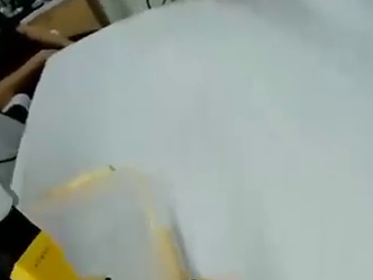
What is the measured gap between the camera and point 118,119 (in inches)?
11.73

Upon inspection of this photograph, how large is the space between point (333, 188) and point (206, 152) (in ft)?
0.429

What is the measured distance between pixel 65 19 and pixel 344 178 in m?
1.978

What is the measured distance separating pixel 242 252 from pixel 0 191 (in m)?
0.173

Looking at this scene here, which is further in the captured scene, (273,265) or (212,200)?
(212,200)

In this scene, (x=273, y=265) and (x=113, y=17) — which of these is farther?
(x=113, y=17)

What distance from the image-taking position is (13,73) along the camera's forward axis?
2.259 feet

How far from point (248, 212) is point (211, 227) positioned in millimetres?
35

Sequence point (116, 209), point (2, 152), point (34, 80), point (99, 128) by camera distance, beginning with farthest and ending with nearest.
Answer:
point (34, 80), point (2, 152), point (99, 128), point (116, 209)

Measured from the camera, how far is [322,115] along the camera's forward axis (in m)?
0.236

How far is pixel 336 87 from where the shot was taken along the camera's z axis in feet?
0.847

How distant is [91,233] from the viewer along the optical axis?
20.7 centimetres

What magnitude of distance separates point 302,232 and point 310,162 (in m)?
0.068

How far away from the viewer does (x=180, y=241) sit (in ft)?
0.614

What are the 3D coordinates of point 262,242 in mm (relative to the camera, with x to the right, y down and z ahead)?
(64, 79, 173)

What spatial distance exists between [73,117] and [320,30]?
1.467 feet

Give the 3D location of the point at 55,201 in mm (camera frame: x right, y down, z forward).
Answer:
(-152, 70, 240)

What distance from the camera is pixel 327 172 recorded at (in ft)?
0.645

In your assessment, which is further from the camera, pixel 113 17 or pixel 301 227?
pixel 113 17

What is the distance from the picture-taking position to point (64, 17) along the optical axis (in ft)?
4.948

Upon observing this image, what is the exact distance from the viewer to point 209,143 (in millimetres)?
244

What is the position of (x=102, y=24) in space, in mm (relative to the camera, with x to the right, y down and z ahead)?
(-636, -981, 1710)

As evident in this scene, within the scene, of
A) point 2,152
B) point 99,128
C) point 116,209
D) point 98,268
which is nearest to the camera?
point 98,268
